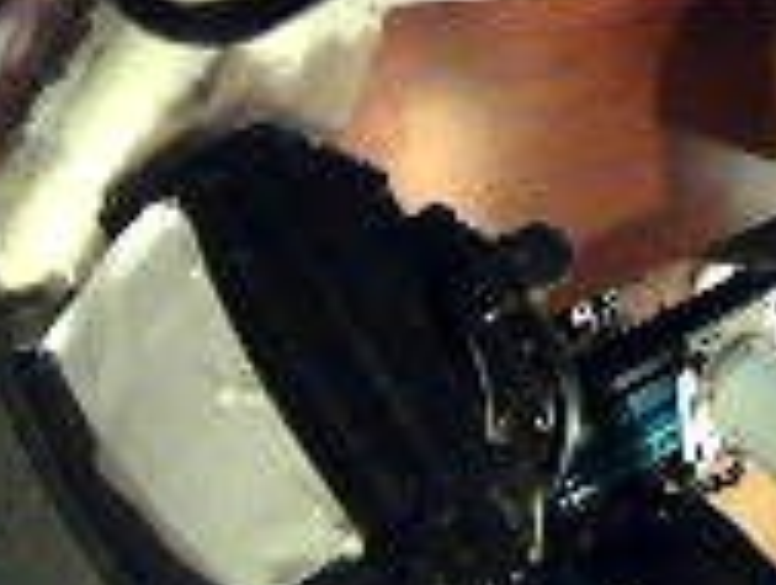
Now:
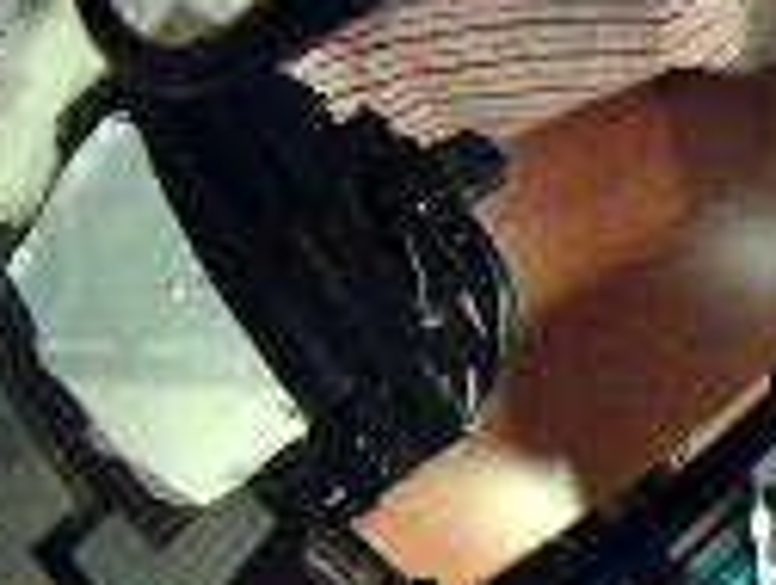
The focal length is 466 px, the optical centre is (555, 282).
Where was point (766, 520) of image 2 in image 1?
[691, 383]
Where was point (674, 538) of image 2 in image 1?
[615, 376]
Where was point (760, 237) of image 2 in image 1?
[708, 153]
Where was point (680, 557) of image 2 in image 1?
[618, 393]
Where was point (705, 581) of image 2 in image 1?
[635, 421]
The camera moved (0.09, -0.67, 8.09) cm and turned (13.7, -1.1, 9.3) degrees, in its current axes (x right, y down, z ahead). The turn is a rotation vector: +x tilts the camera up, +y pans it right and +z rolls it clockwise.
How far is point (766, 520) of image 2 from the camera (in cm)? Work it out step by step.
Same point in image 1: (691, 383)
Lens distortion: too large to triangulate
Estimated depth ~ 28.8 cm
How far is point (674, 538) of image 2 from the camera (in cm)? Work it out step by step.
Same point in image 1: (615, 376)
Lens distortion: too large to triangulate
Estimated depth ~ 25.9 cm
